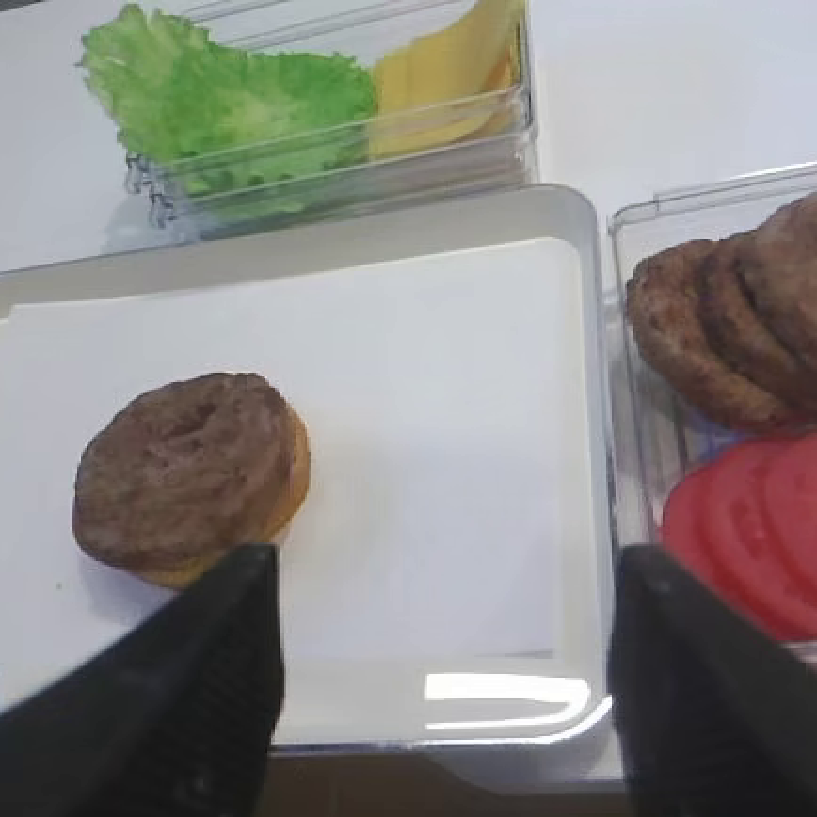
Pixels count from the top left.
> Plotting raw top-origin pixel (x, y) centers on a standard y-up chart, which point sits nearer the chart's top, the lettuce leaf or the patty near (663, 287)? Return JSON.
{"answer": "the patty"}
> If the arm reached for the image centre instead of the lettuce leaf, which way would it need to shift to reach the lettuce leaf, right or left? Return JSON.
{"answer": "left"}
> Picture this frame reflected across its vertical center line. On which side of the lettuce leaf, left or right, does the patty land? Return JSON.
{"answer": "left"}
